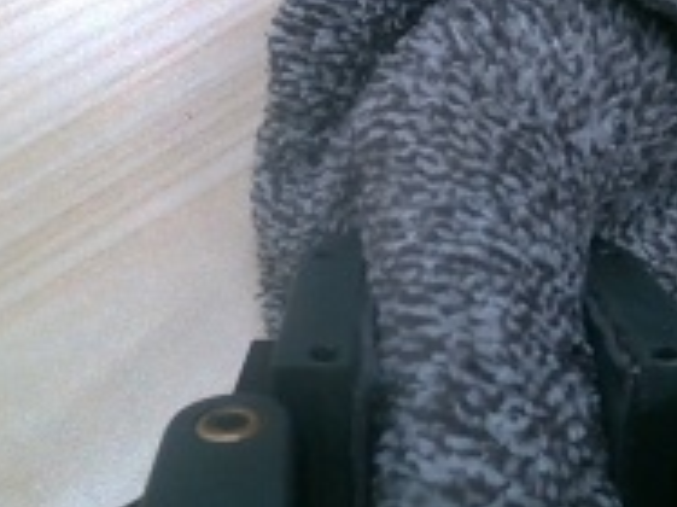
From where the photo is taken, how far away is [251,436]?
6.3 centimetres

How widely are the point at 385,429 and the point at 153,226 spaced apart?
0.08 m

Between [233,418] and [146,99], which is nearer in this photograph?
[233,418]

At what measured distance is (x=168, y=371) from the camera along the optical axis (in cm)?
12.1

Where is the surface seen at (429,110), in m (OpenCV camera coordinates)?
(0.009, -0.015, 0.080)

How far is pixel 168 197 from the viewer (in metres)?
0.14

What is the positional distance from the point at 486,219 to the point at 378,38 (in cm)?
2.9

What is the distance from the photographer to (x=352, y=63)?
9.3cm

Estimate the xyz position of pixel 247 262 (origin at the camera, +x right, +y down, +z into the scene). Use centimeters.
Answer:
(-1.5, 0.1, 13.0)

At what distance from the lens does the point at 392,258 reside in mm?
75

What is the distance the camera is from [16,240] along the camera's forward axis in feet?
0.43

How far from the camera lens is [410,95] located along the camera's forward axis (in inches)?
3.23

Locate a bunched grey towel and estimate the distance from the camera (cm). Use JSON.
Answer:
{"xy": [559, 88], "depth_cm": 7.9}

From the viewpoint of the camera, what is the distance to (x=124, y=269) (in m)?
0.13

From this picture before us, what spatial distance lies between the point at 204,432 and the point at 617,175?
0.168 feet

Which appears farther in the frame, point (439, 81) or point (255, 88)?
point (255, 88)

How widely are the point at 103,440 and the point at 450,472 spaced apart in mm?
70

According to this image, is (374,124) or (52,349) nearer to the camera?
(374,124)
